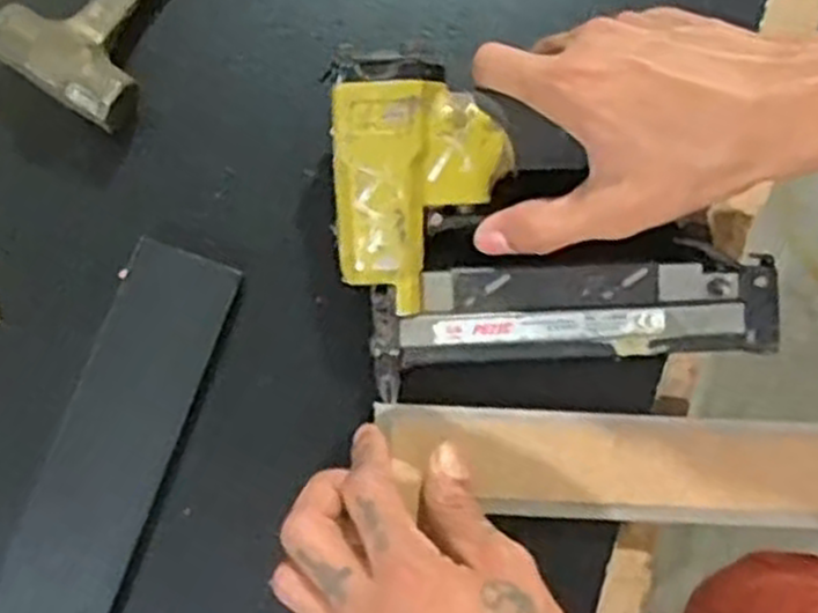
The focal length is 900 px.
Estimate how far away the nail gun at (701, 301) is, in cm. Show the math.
Opposite edges: (337, 266), (776, 269)
Actual size: about 20.0 cm
Size in pixels = sqrt((776 - 337)^2 + (269 - 266)^2) = 439 px
Distance = focal length * actual size / size in pixels = 900 * 20.0 / 439 = 41.0 cm
